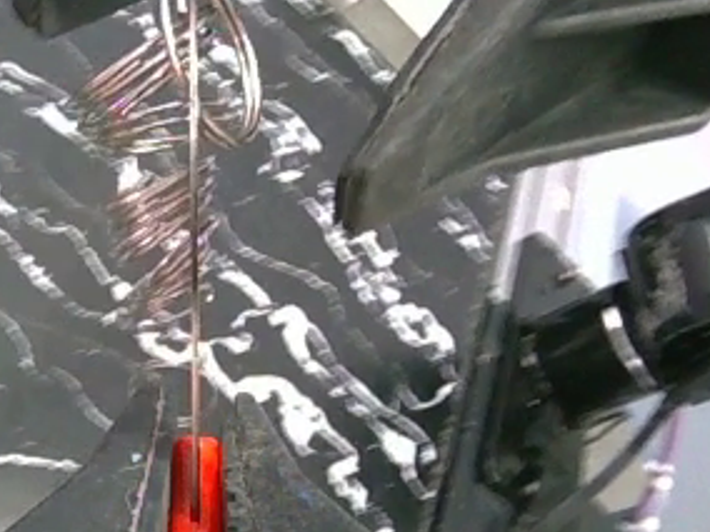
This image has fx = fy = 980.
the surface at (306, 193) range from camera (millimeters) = 497
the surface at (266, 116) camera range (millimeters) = 504
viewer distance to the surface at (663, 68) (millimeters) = 175
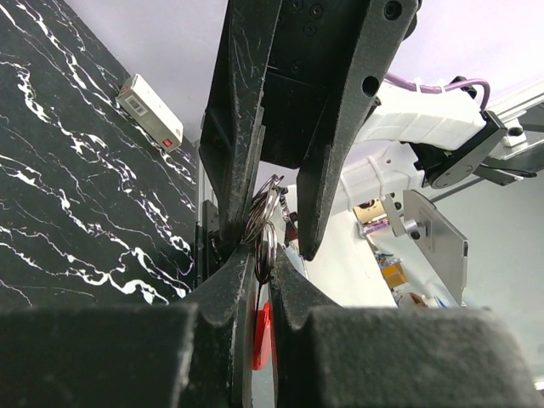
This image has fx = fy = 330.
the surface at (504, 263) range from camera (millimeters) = 2389
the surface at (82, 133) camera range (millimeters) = 381
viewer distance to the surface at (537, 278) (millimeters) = 2247
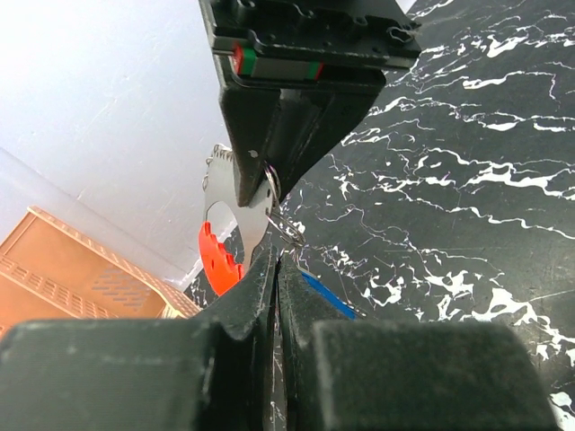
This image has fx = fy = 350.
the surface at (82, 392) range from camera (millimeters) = 30
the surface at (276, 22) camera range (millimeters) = 112
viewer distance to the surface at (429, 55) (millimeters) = 488
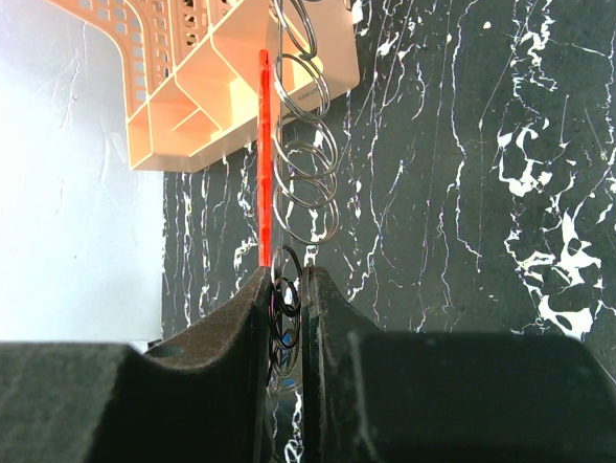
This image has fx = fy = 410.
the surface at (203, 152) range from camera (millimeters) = 488
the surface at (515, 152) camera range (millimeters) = 245
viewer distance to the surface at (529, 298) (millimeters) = 242
